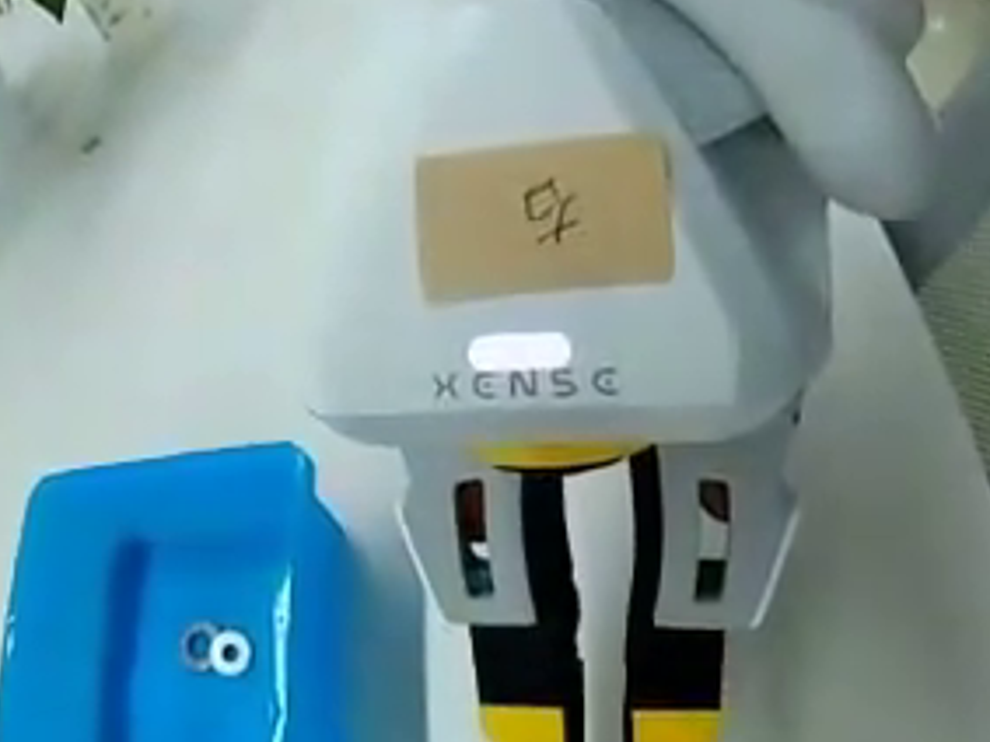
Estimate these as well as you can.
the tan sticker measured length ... 0.025 m
